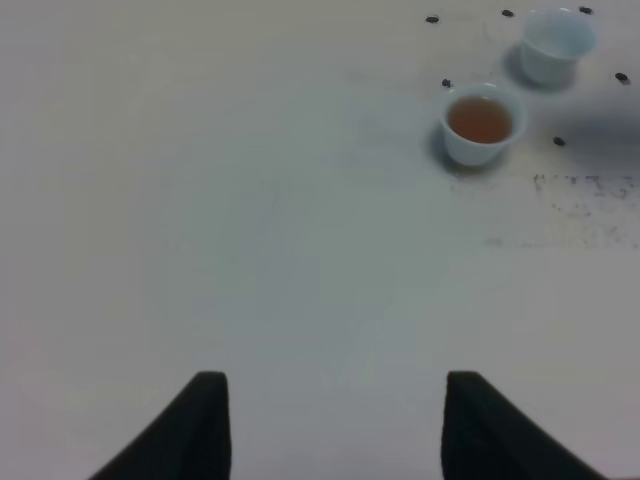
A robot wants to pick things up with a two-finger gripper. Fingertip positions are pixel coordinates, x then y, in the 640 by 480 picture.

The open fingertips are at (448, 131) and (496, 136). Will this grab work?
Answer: No

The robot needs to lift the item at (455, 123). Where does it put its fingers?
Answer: [[416, 129], [530, 161]]

